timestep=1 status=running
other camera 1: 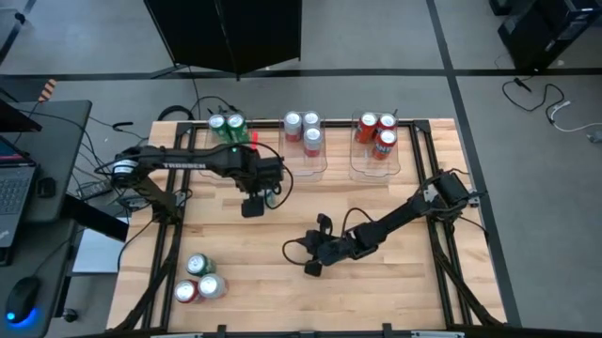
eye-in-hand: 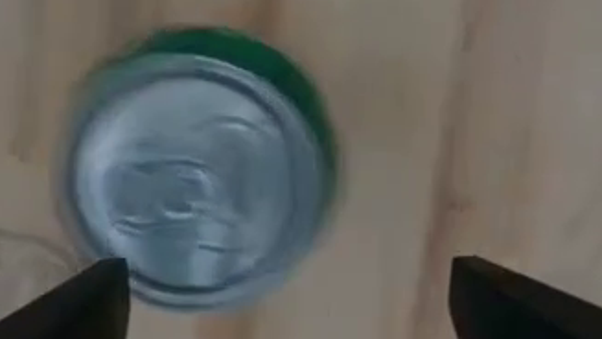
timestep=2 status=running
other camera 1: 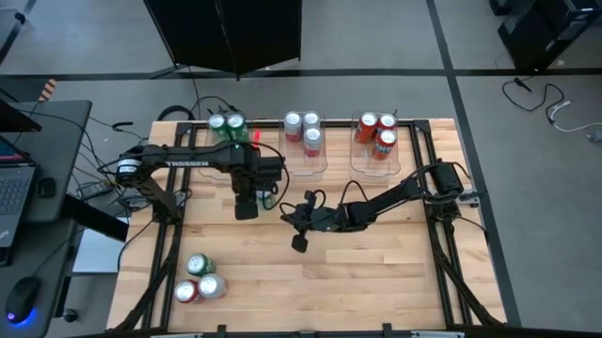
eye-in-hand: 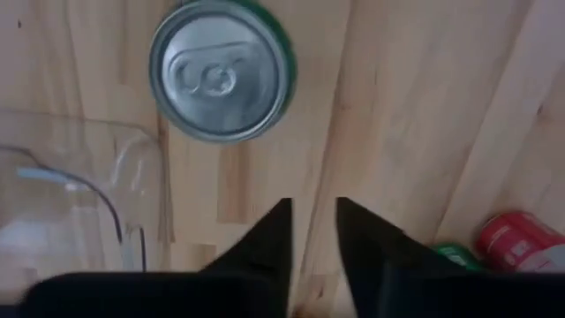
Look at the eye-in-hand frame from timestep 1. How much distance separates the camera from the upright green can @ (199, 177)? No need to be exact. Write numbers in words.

One hundred twenty millimetres.

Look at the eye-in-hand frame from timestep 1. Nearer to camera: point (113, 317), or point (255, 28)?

Point (113, 317).

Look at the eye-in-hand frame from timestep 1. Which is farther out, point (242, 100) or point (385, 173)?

Point (385, 173).

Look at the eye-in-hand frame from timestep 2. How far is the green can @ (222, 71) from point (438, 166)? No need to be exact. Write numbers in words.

Two hundred thirty-five millimetres.

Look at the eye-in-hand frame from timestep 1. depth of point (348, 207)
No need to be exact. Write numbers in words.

Two hundred forty-nine millimetres.

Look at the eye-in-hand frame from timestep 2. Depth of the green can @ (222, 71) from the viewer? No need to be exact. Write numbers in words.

One hundred thirteen millimetres.

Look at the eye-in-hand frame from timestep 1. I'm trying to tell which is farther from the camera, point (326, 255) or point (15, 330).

Point (326, 255).

